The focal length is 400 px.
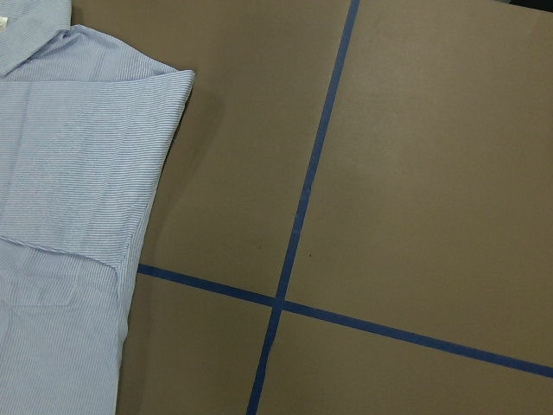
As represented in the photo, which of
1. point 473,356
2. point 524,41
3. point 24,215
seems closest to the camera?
point 473,356

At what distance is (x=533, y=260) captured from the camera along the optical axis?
1.372ft

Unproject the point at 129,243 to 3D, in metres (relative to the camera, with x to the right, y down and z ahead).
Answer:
(-0.157, 0.039, 0.422)

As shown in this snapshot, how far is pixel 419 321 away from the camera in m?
0.411

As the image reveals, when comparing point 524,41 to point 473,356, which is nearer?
point 473,356

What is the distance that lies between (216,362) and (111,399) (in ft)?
0.361

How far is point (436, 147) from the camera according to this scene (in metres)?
0.442

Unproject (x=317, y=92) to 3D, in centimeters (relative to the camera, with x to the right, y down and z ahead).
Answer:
(4.6, -13.0, 45.7)

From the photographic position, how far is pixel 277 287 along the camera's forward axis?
16.53 inches

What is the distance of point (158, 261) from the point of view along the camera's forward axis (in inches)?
16.84

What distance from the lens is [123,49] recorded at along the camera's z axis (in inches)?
18.53

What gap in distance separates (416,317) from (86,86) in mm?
447

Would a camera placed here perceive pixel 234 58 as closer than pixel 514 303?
No

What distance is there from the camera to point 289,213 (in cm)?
43.3

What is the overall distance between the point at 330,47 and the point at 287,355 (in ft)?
1.140

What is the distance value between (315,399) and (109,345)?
0.218 metres

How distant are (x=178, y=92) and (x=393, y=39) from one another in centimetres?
25.5

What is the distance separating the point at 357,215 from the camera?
0.431 meters

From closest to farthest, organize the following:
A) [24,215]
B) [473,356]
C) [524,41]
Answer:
[473,356], [24,215], [524,41]

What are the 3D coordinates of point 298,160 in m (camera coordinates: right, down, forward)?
(0.023, -0.051, 0.444)

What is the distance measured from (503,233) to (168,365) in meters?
0.377

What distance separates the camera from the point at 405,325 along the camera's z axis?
410 millimetres

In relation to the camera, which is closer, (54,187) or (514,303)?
(514,303)
